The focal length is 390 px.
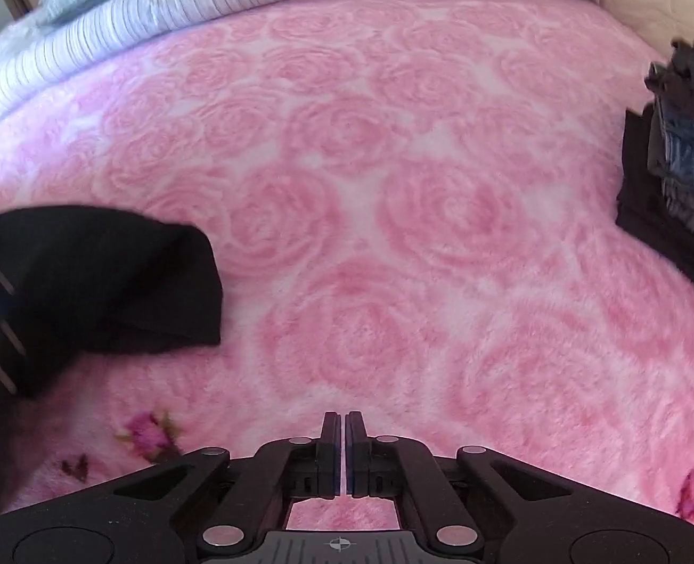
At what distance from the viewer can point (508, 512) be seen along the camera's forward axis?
59 mm

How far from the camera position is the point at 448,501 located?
6.4 centimetres

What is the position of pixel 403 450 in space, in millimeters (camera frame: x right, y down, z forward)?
(14, 40, 89)

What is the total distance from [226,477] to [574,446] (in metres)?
0.264

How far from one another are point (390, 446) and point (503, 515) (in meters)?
0.039

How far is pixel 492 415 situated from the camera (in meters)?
0.256

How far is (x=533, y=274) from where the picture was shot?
0.995 feet

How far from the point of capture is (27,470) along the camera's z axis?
22.9 cm

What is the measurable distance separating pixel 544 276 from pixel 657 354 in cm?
12.9

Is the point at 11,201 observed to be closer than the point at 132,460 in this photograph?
No

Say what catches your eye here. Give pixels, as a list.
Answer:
- pink rose-patterned blanket (393, 212)

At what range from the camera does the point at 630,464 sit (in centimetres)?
23.0

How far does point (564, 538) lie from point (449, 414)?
218mm

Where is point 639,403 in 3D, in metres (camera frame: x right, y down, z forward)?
(0.239, 0.090, 0.250)

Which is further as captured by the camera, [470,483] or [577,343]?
[577,343]

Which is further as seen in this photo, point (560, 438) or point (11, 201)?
point (11, 201)

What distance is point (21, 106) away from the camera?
527 mm

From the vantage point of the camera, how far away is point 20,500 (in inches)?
8.49
